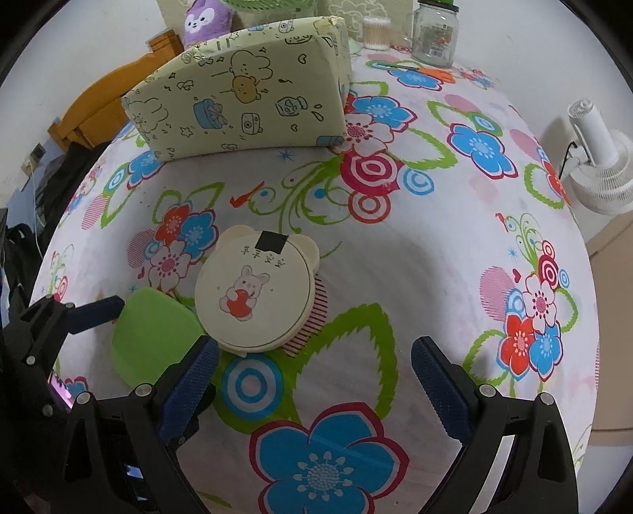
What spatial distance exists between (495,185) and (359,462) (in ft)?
0.75

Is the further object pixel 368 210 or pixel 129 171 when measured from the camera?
pixel 129 171

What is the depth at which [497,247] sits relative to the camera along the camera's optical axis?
13.6 centimetres

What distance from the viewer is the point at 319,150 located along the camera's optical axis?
7.38 inches

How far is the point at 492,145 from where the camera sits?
0.18 meters

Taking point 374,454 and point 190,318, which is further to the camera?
point 190,318

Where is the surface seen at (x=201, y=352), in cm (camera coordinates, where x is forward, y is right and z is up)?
(9.2, -4.8, -3.5)

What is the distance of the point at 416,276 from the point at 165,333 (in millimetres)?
161

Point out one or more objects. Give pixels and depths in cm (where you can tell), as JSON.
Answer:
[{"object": "pink comb", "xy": [312, 320], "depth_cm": 13.3}, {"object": "glass jar", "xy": [433, 33]}]

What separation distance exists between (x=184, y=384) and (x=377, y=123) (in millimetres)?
248

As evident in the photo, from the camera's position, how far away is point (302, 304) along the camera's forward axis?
0.420 ft

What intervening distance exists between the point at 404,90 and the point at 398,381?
0.32m

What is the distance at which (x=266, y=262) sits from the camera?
5.51 inches

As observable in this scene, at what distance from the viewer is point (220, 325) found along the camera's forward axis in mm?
128

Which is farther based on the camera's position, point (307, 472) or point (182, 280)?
point (182, 280)

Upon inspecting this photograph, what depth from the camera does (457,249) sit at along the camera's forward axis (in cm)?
13.9

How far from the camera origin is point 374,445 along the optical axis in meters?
0.10

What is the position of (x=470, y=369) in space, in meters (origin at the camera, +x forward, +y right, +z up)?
(0.110, 0.089, -0.057)
